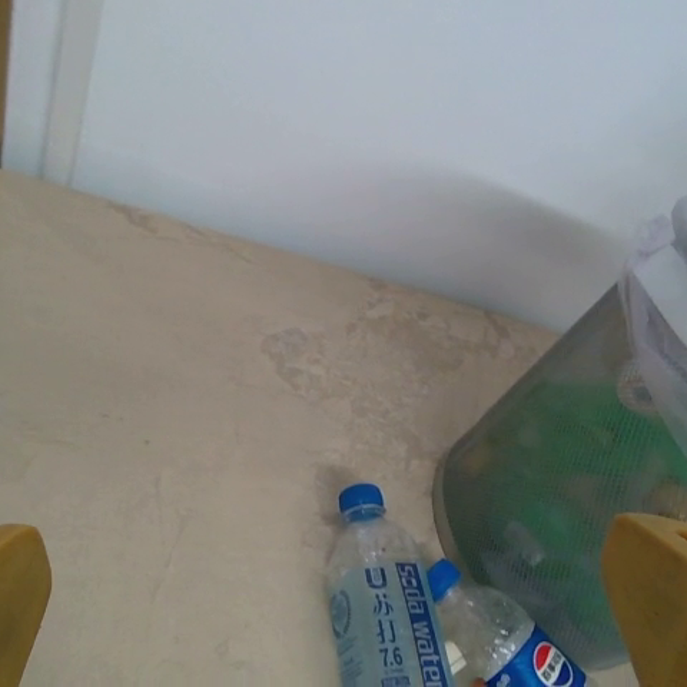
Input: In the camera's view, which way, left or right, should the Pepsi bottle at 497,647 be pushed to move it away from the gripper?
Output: Right.
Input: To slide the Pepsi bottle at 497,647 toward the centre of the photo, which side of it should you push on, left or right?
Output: Right.
